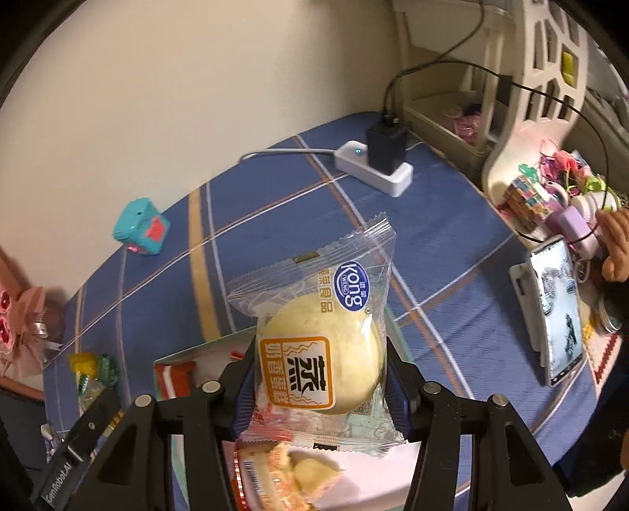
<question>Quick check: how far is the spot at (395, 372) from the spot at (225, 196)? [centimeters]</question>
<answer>39.3 centimeters</answer>
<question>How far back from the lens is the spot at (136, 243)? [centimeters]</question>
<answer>32.2 centimeters</answer>
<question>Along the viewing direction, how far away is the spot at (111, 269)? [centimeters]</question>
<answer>39.0 centimeters</answer>
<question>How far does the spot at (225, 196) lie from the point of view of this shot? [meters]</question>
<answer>0.381 meters</answer>
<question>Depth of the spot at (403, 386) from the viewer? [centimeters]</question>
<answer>7.7 centimeters</answer>
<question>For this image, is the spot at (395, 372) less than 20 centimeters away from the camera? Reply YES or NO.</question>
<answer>YES</answer>
